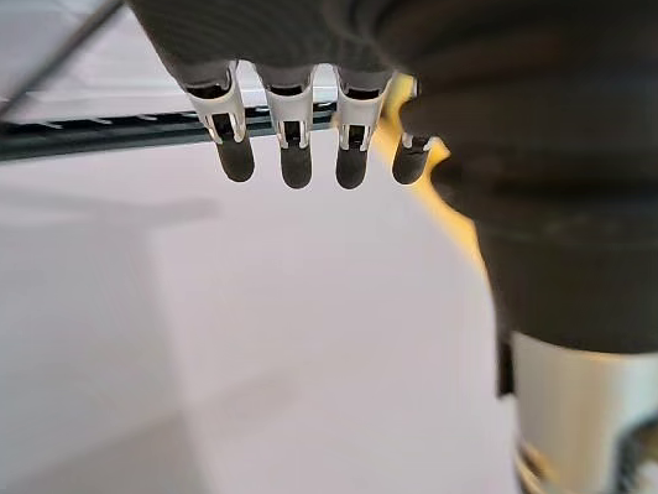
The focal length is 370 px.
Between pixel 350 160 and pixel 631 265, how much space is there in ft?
0.420

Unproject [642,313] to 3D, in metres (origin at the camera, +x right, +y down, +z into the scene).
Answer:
(0.045, 0.010, 0.052)

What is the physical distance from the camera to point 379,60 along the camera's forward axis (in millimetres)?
80

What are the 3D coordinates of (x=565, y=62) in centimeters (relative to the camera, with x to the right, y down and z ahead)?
(3.0, -2.3, 4.6)

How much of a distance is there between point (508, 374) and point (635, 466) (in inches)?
1.94

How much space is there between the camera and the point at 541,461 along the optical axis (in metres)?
0.104

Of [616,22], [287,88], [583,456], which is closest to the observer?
[616,22]

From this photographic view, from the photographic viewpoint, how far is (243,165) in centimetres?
16.5

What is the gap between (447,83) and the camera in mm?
59

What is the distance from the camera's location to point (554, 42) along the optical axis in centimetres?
4.7

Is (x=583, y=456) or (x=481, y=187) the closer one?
(x=481, y=187)

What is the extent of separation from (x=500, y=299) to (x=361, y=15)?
5.4cm

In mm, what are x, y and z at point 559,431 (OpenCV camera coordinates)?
(48, 39, 78)

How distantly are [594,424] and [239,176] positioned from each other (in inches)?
5.98

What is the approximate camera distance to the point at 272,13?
0.067 m

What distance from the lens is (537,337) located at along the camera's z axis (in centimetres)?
6.1

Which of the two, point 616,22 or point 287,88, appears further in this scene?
point 287,88

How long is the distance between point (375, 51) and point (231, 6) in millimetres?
28

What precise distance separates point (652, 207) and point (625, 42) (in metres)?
0.020

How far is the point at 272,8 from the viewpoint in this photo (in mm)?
66

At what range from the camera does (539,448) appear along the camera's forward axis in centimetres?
10.2

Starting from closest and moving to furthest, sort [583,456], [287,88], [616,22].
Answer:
[616,22] < [583,456] < [287,88]
